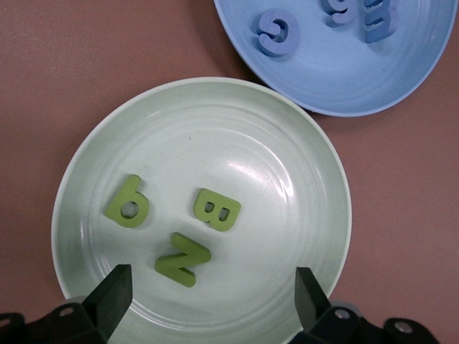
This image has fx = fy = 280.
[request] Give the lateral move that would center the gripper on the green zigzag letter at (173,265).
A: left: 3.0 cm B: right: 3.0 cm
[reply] A
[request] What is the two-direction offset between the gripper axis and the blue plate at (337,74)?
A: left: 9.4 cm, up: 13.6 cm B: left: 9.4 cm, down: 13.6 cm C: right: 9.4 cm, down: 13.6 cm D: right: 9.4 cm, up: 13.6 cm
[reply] D
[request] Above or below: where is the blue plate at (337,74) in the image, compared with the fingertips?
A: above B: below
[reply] A
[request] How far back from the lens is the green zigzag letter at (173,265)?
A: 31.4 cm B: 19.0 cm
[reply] B
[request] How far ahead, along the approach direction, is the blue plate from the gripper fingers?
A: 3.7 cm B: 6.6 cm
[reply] B
